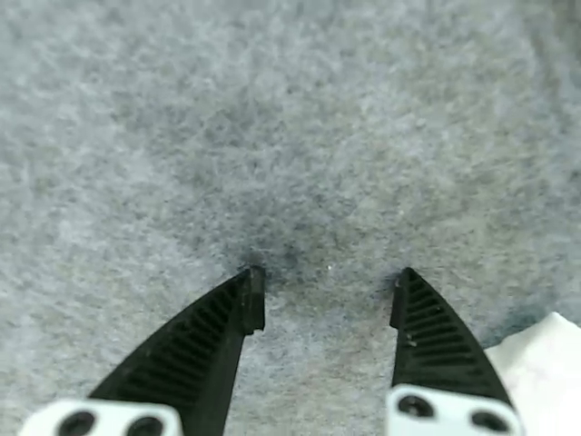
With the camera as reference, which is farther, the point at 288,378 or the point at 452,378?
the point at 288,378

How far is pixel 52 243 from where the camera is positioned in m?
0.106

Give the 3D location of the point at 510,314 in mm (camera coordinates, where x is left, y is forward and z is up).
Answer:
(-70, 127, -31)

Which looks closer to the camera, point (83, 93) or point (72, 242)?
point (83, 93)

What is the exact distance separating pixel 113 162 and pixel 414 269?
0.082 metres

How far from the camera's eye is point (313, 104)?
0.081m

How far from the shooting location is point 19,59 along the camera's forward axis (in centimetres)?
7.6

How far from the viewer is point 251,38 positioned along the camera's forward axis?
7.3 centimetres

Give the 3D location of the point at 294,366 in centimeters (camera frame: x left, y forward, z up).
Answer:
(-0.5, 14.1, -5.2)

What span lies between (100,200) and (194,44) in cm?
4.4

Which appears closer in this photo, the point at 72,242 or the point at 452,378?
the point at 452,378

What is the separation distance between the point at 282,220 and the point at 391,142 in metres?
0.032

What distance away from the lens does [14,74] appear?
7.7 centimetres

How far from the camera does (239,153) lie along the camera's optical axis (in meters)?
0.089

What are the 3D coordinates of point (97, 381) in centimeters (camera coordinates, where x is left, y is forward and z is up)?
(6.6, 14.9, -6.0)

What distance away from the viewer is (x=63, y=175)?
3.61 inches

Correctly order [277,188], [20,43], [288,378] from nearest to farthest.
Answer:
[20,43]
[277,188]
[288,378]

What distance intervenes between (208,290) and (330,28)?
0.247ft

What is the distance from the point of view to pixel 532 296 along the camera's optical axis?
124 mm

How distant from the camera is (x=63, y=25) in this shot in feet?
0.236

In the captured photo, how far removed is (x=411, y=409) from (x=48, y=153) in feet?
0.290

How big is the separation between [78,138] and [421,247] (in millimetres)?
86

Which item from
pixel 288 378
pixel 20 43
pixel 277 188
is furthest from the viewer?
pixel 288 378
